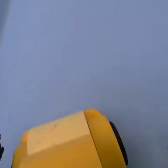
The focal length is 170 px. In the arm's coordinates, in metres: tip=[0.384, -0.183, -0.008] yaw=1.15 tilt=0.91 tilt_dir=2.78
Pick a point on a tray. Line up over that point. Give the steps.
Tray: pixel (87, 40)
Going straight down, the gripper lands at: (84, 140)
Gap right in the picture ≈ 0.002 m
Gap up in the picture ≈ 0.087 m
Picture right, in the arm's axes = (cos(yaw), sin(yaw)) = (cos(1.15), sin(1.15)) = (0.408, 0.913)
Picture up, in the arm's axes = (-sin(yaw), cos(yaw)) = (-0.913, 0.408)
Move = gap right × picture right + gap up × picture up = 0.002 × (0.408, 0.913) + 0.087 × (-0.913, 0.408) = (-0.079, 0.037) m
Goal = tip + move = (0.384, -0.183) + (-0.079, 0.037) = (0.305, -0.146) m
Distance to move = √((-0.079)² + 0.037²) = 0.087 m
Lined up to begin with (within 0.02 m)? 0.087 ≥ 0.02, so no
